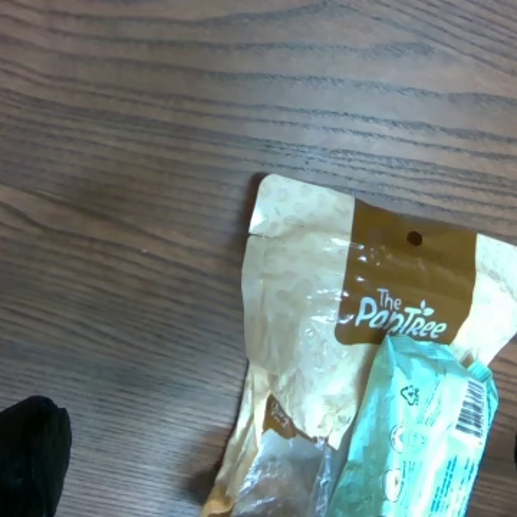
Input: In this gripper-camera shot, is the small teal pack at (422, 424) positioned more than 230mm from the fingertips, measured point to point? Write 1 for yes and 0 for no.
Output: 0
Input: Does the tan pouch show up to the right of the hand in the frame? Write 1 for yes and 0 for no.
Output: 1
Input: Toward the tan pouch in the image: is the small teal pack moved up or down?
Output: up
